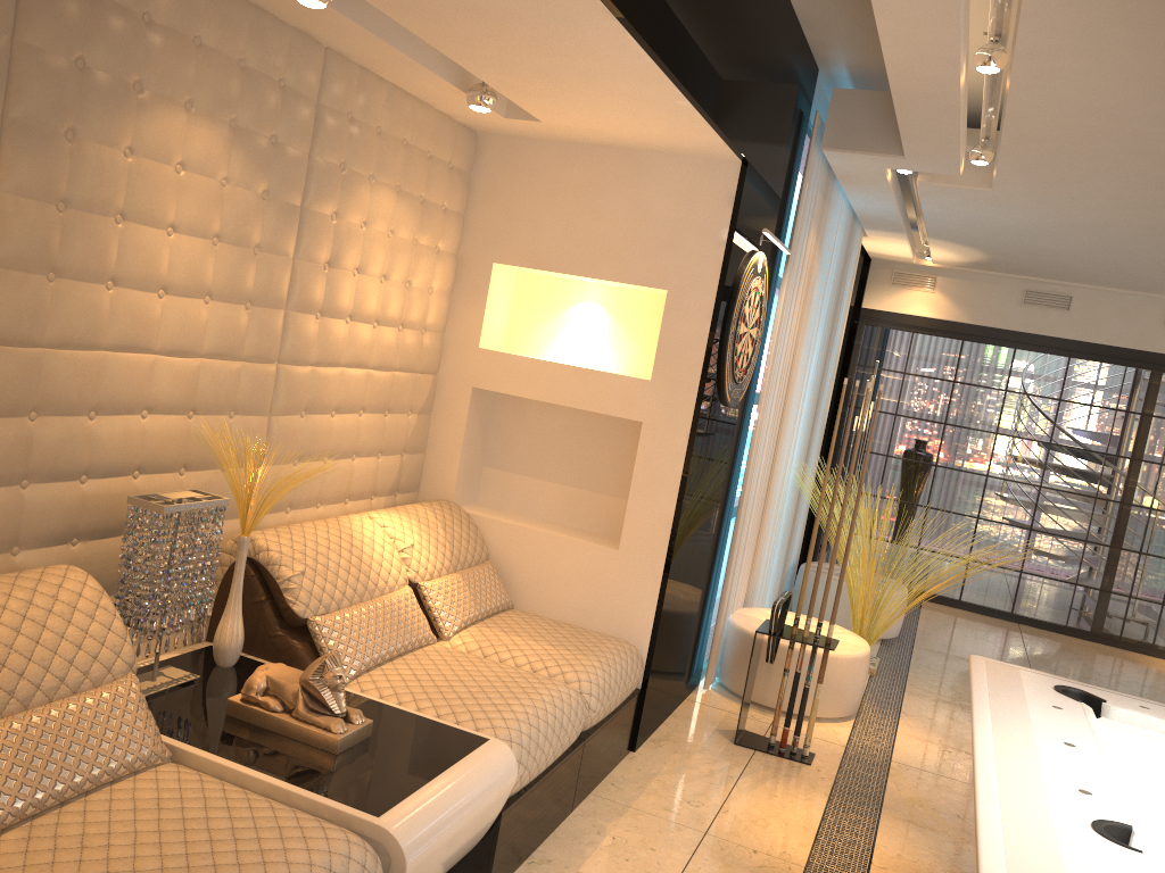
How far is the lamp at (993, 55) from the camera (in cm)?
330.3
